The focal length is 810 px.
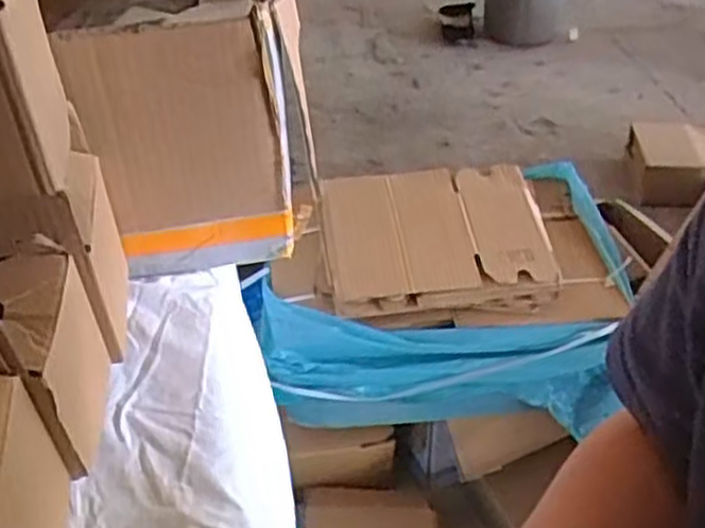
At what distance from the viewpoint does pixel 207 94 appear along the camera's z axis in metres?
0.549

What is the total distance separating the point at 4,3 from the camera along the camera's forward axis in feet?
1.233

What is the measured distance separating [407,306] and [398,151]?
3.557 feet

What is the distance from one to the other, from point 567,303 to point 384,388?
23.5cm

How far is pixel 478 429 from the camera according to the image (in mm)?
1089

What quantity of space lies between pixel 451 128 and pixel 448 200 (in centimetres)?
96.8

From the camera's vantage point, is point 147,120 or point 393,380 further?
point 393,380

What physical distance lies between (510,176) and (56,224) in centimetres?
71.3

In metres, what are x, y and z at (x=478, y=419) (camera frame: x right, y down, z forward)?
(0.168, 0.208, 1.084)

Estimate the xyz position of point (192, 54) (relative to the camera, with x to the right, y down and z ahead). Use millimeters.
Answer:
(-104, -137, 526)

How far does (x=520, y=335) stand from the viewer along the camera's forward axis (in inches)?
36.85

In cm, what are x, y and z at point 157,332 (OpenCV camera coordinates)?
(-14.8, 5.2, 61.3)

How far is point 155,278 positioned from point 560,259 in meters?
0.552

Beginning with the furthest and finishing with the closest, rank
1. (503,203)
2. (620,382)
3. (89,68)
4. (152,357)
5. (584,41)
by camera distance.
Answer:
(584,41)
(503,203)
(152,357)
(89,68)
(620,382)

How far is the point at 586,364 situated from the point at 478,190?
261 mm

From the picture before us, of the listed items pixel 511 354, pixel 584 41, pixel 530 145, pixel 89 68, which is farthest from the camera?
pixel 584 41

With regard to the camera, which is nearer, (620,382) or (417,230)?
(620,382)

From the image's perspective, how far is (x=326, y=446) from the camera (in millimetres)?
1085

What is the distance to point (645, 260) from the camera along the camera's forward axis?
1.136 m

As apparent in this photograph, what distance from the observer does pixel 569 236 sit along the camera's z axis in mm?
1054

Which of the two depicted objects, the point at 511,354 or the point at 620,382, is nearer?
the point at 620,382

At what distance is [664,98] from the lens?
2.066 m

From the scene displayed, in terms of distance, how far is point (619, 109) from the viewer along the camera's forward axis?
80.15 inches
